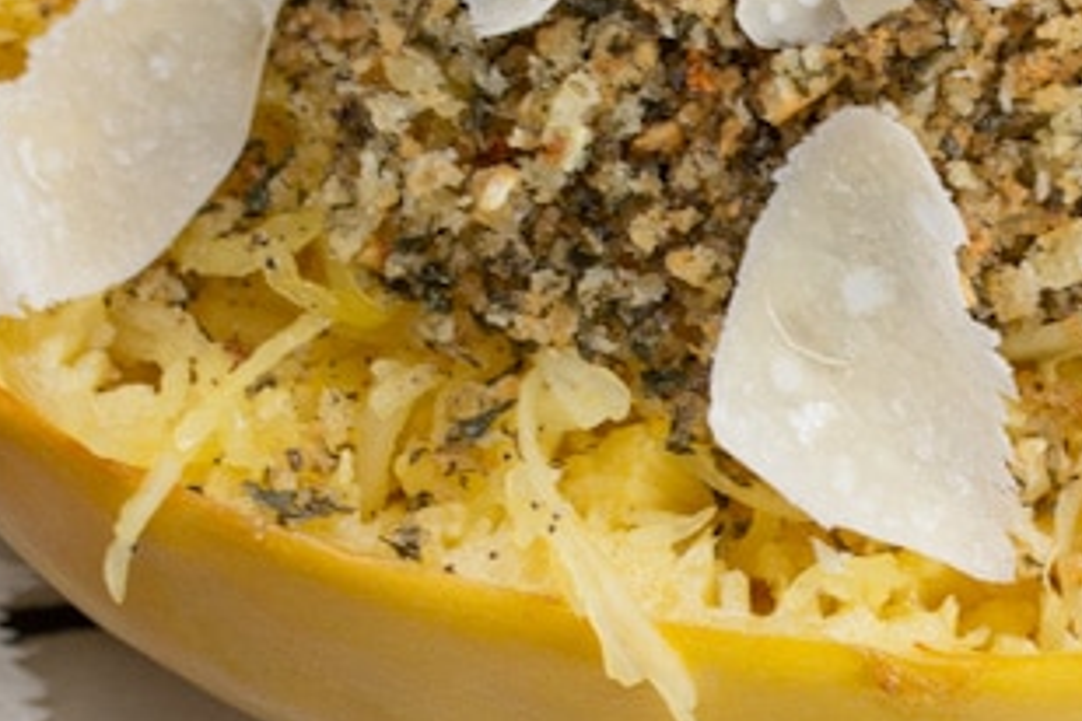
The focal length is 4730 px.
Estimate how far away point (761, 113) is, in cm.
44.5
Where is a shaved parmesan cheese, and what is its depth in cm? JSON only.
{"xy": [870, 355], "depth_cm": 43.5}
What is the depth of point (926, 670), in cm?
43.2
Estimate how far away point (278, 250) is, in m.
0.453
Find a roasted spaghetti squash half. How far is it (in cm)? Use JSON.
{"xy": [922, 141], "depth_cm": 44.5}
